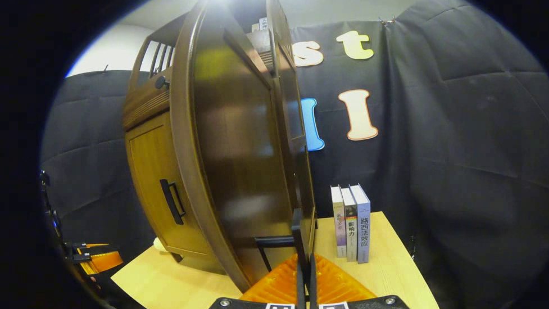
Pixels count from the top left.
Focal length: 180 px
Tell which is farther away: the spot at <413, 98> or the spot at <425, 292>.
The spot at <413, 98>.
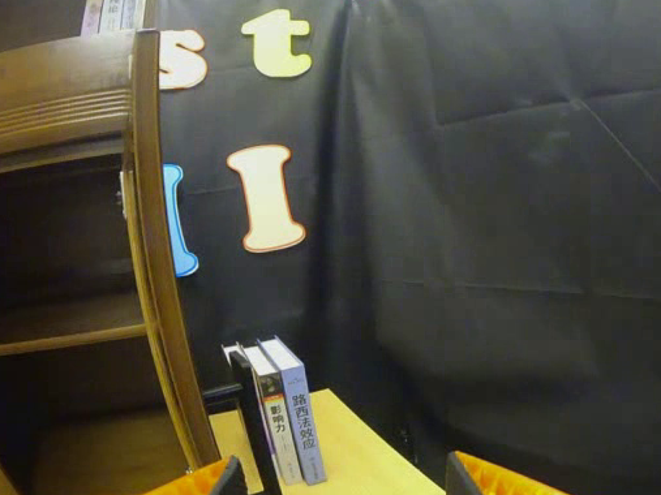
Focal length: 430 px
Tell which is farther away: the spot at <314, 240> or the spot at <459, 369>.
The spot at <314, 240>.
